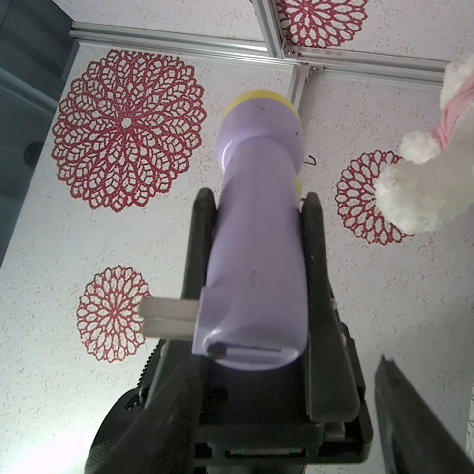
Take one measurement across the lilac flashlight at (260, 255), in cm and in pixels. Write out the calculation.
Real span ≈ 11.2 cm
Opposite edges: (246, 369), (281, 96)
Span in the image = sqrt((281 - 246)^2 + (369 - 96)^2) = 275 px
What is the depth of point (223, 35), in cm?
70.7
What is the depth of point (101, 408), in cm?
62.7
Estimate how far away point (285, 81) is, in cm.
70.5
